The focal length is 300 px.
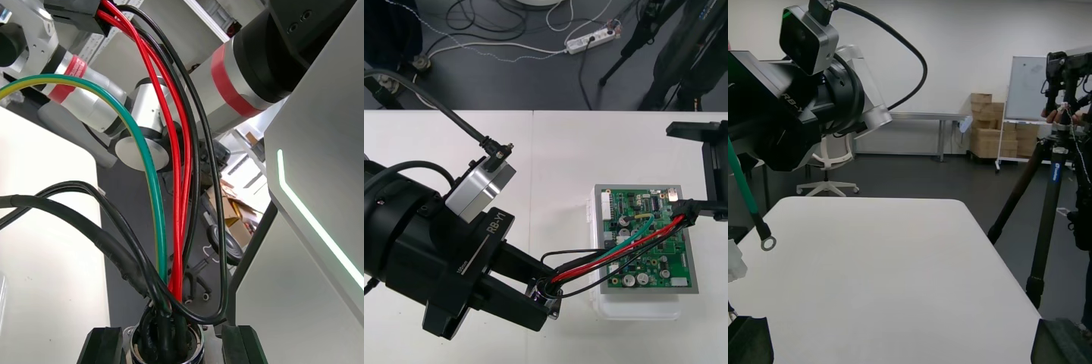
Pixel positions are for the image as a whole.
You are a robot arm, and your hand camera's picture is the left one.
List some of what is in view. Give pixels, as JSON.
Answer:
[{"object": "plug", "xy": [75, 3]}]

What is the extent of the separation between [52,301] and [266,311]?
44.3 cm

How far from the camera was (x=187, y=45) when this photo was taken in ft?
9.446

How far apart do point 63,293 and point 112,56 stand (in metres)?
1.589

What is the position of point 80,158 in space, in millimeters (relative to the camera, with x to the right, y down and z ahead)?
(-309, -70, 911)

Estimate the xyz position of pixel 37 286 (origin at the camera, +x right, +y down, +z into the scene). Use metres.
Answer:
(-0.253, 0.183, 0.504)

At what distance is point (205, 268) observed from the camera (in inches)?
91.37

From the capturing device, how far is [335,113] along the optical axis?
0.144m

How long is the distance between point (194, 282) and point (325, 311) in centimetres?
204.7

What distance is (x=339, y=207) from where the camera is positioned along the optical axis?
138 millimetres

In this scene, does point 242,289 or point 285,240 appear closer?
point 285,240

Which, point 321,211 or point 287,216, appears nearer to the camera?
point 321,211

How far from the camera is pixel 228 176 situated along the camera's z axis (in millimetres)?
2952

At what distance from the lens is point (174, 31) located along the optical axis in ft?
9.116

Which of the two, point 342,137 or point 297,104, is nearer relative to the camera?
point 342,137

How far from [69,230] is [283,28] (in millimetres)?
575

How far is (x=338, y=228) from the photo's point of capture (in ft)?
0.453

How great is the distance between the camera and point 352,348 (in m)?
0.131
